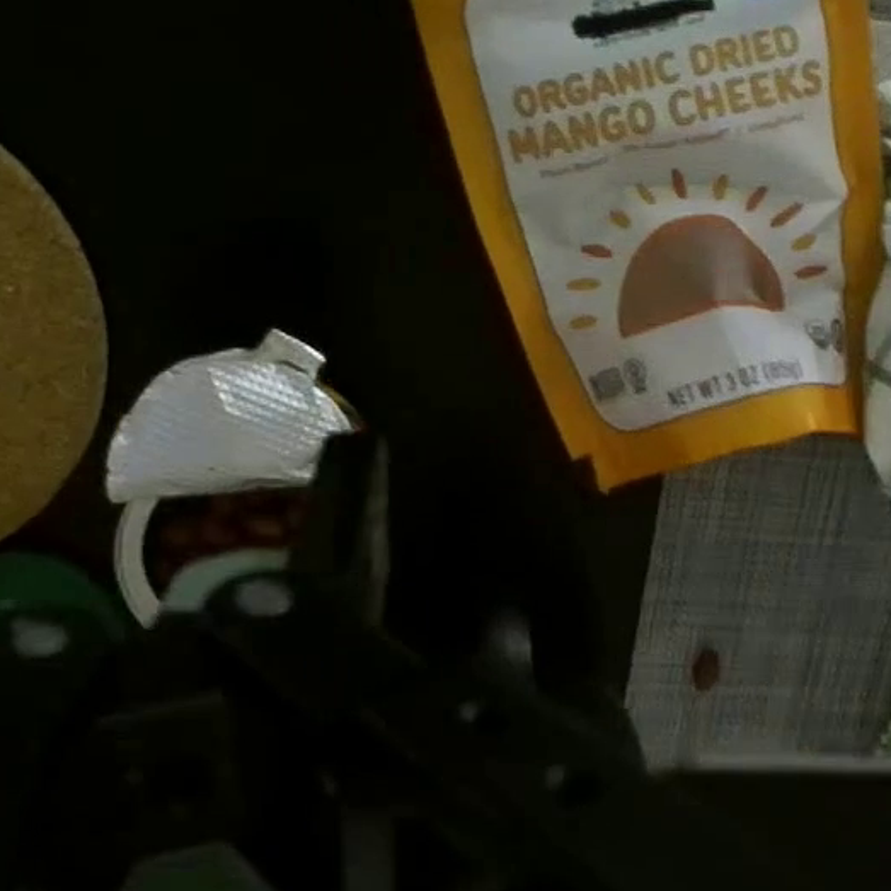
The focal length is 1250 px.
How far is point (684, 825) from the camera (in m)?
0.078
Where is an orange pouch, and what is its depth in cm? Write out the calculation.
Position in the image: (641, 28)
Endpoints: (478, 226), (876, 133)
Apparent size = sqrt((876 - 478)^2 + (226 - 133)^2) = 409 px
Physical size: about 13.5 cm
Distance = focal length * physical size / apparent size = 1250 * 13.5 / 409 = 41.3 cm
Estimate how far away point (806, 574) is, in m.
0.494
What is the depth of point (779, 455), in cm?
47.4
